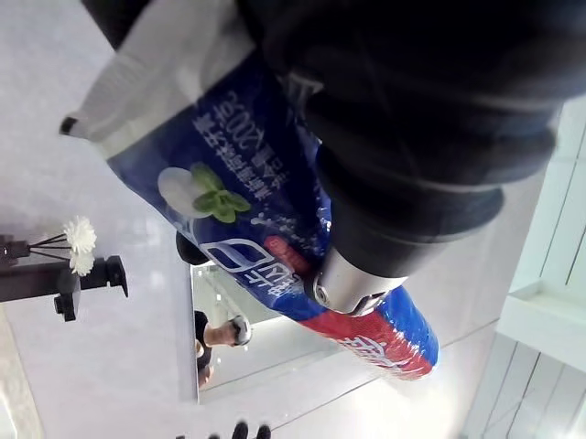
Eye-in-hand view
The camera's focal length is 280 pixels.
Would you say the surface at 260,395 lies more than 200 centimetres from where the camera is?
=> no
Distance of the tube located at 241,220 from the lens? Spell it out.
=> nine centimetres
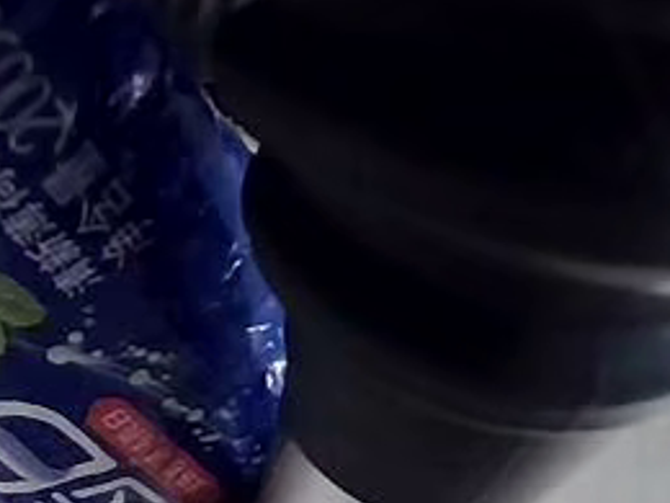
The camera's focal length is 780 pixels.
Would you say the surface at 331,501 lies more than 5.6 centimetres from where the camera is?
=> yes
Distance of the tube located at 42,390 from the lens? Spell it out.
=> ten centimetres
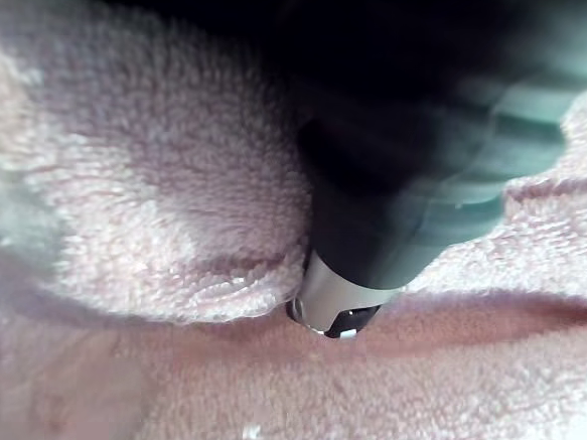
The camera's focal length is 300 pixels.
Would you say the surface at 12,268 lies more than 10 centimetres from where the camera is?
=> yes
Distance of the surface at 22,266 from the lens? Spell it out.
=> fourteen centimetres
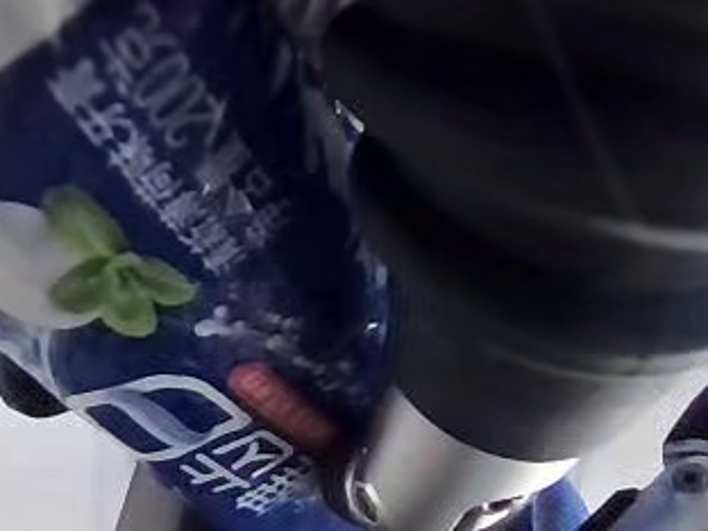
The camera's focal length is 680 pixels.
Would you say the blue snack bag located at 180,341 lies more than 17 centimetres from where the camera is?
=> no
Distance of the surface at 452,380 from the lens? Spell it out.
=> nine centimetres
